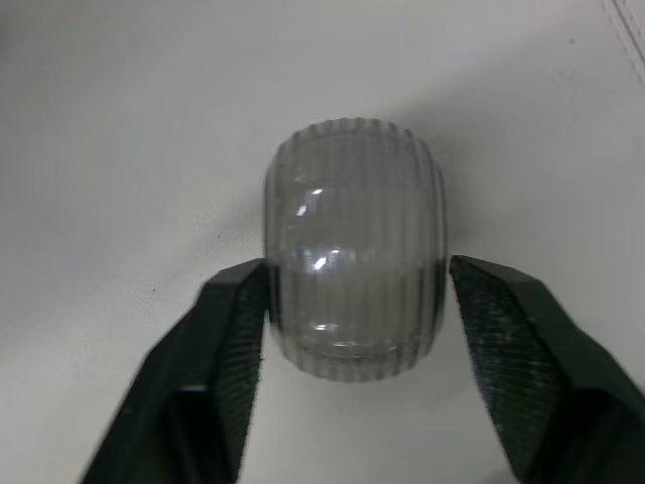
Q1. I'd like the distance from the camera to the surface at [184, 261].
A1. about 11.8 centimetres

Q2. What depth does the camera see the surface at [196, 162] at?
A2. about 11.5 centimetres

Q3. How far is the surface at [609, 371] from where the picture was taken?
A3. about 6.0 centimetres

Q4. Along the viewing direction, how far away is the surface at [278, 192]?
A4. about 9.4 centimetres

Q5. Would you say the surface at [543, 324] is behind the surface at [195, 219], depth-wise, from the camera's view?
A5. no

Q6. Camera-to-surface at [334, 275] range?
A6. about 8.7 centimetres

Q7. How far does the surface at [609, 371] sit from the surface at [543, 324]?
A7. about 1.1 centimetres

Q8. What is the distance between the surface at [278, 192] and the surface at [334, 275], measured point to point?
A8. about 2.4 centimetres

